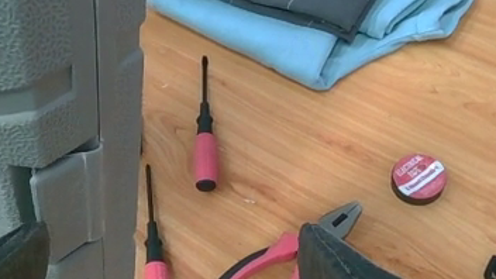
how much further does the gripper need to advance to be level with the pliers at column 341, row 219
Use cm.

17.5 cm in the pointing direction.

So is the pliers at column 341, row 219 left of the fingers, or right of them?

Right, I think.

